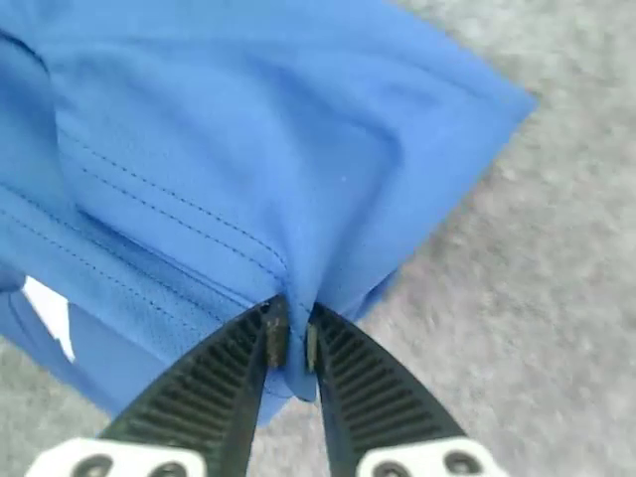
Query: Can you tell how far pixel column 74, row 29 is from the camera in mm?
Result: 143 mm.
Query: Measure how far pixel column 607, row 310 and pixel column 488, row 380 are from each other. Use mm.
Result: 59 mm.
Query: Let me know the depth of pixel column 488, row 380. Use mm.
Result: 203 mm.
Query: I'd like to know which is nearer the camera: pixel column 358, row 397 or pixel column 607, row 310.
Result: Pixel column 358, row 397.
